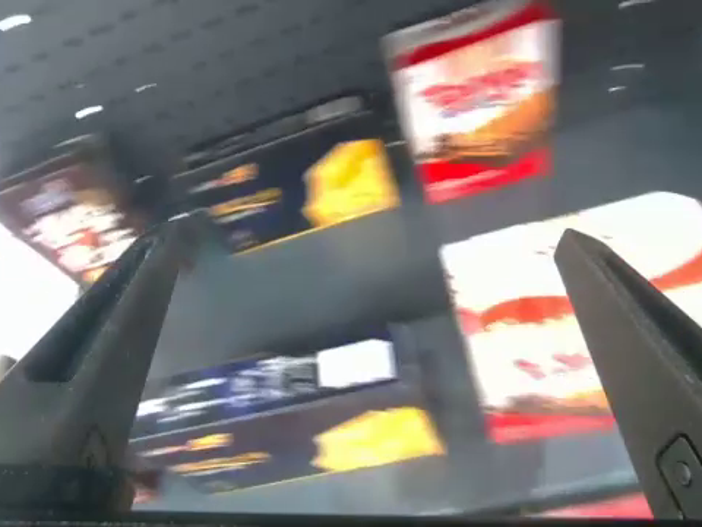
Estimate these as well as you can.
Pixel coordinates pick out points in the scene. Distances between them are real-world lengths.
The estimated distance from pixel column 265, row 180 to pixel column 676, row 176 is 318 millimeters.
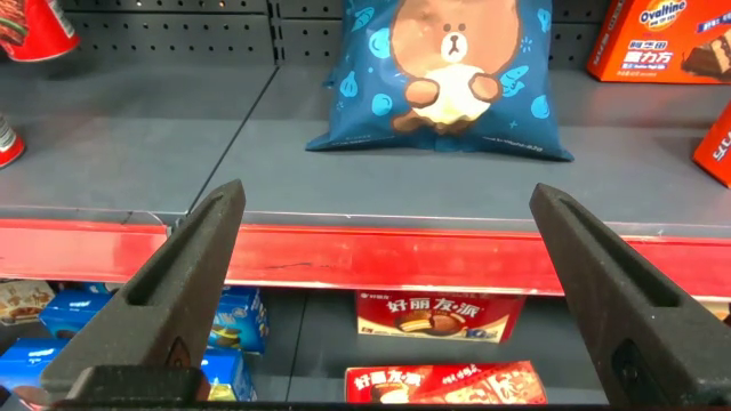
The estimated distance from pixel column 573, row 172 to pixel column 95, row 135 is 406 millimeters.
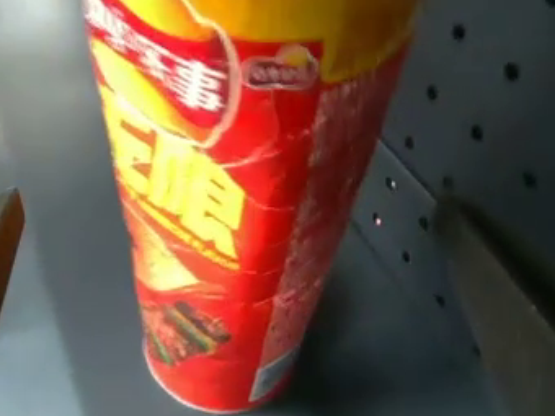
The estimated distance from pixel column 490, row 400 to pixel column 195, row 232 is 194 millimeters.
